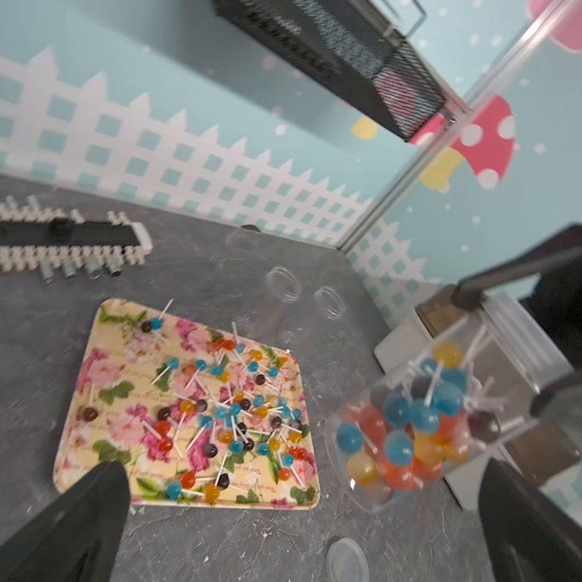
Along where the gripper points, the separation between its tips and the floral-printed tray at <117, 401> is 0.229 m.
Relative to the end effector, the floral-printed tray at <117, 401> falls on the left.
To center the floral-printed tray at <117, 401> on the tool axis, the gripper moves 0.193 m to the left and 0.198 m down.
